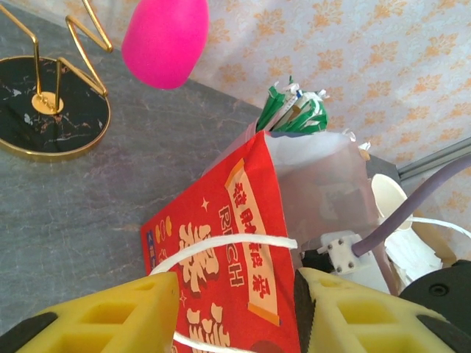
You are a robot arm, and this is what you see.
Question: Tell me the horizontal and vertical moves to align the end effector with the red printed paper bag located at (238, 304). [m] Round it. Format: JSON Use signs: + is right and up.
Answer: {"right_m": 0.00, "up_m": -0.10}

Question: Which side would I find the gold-rimmed black disc located at (34, 135) on relative to my fingers, left or right? Format: JSON
Answer: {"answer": "left"}

Question: Approach-axis distance from fingertips to the gold-rimmed black disc located at (34, 135), please. [m] Round it. Format: JSON
Answer: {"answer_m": 0.27}

